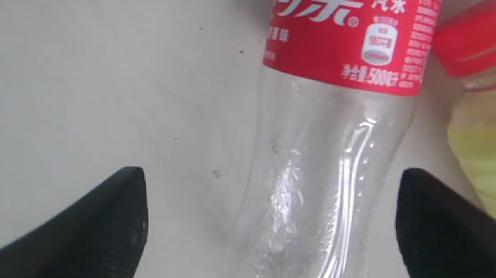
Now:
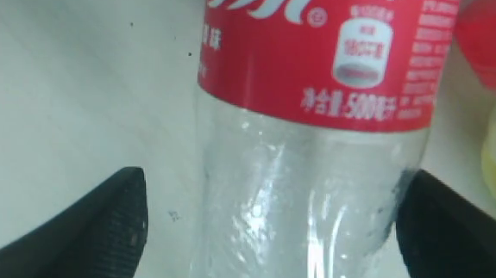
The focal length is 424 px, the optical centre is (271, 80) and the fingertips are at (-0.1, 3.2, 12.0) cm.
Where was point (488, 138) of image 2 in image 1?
[452, 117]
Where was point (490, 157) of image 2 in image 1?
[454, 127]
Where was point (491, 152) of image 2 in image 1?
[453, 123]
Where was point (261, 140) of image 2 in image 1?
[311, 99]
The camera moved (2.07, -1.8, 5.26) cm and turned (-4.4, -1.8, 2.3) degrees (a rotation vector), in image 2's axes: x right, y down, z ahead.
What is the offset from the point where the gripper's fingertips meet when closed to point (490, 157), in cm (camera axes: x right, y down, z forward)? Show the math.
In image 1: (454, 127)
Lens distortion: small
With the camera's turn undone = (454, 127) rotated by (4.4, 1.8, -2.3) degrees = (470, 87)
Shift in y = 87 - 157 = -70 px
Pixels from centre = 87 - 80 = 7 px
Depth = (focal length * move down - pixels from centre * move ahead) / shift = (424 * (-1.8) - 7 * 5.26) / (-70) = (-763.2 - 36.82) / (-70) = -800.02 / (-70) = 11.4 cm
Right of the camera = (x - centre x) * depth / focal length = (490 - 271) * 11.4 / 424 = 5.9 cm
Down from the camera = (y - centre y) * depth / focal length = (157 - 80) * 11.4 / 424 = 2.1 cm
Offset = (right, down, depth) - fingertips = (5.9, 2.1, 11.4) - (-0.1, 3.2, 12.0) = (6.0, -1.1, -0.6) cm
Between the fingers? no
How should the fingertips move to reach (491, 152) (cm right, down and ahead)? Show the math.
In image 1: (453, 123)
Lens distortion: small
With the camera's turn undone = (453, 123) rotated by (4.4, 1.8, -2.3) degrees = (469, 83)
Shift in y = 83 - 152 = -69 px
Pixels from centre = 83 - 80 = 3 px
Depth = (focal length * move down - pixels from centre * move ahead) / shift = (424 * (-1.8) - 3 * 5.26) / (-69) = (-763.2 - 15.78) / (-69) = -778.98 / (-69) = 11.3 cm
Right of the camera = (x - centre x) * depth / focal length = (491 - 271) * 11.3 / 424 = 5.9 cm
Down from the camera = (y - centre y) * depth / focal length = (152 - 80) * 11.3 / 424 = 1.9 cm
Offset = (right, down, depth) - fingertips = (5.9, 1.9, 11.3) - (-0.1, 3.2, 12.0) = (6.0, -1.3, -0.7) cm
Between the fingers? no
